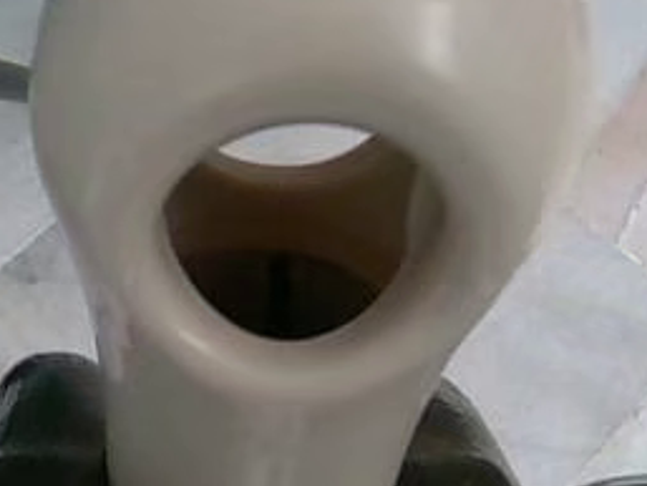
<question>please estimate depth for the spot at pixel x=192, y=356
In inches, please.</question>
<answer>2.3 in</answer>
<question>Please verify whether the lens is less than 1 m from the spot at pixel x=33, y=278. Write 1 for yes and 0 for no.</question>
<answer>1</answer>
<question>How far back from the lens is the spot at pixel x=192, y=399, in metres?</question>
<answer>0.061 m</answer>
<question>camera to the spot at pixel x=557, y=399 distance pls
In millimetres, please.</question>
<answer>663 mm</answer>
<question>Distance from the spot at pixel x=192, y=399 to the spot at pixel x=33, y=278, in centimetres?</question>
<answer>64.5 cm</answer>
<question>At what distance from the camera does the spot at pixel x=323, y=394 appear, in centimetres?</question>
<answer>6.1 cm</answer>
